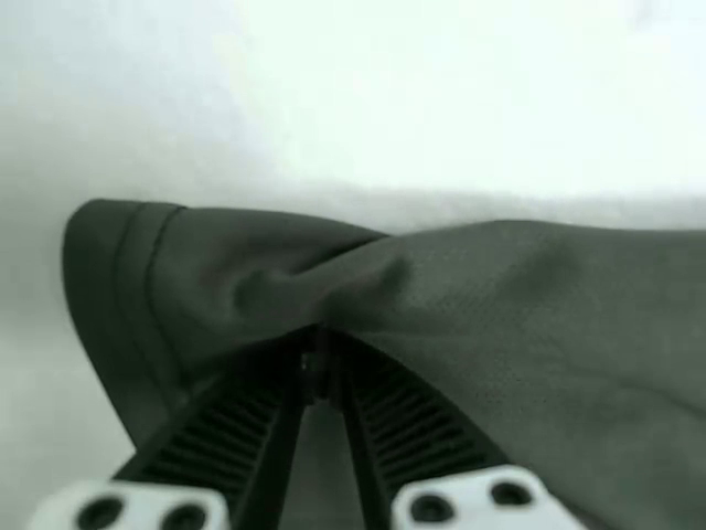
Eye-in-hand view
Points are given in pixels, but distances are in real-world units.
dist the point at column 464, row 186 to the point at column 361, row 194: 0.026m.
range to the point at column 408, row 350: 0.122m.
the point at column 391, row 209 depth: 0.126m.
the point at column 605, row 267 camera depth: 0.117m.
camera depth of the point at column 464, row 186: 0.123m.
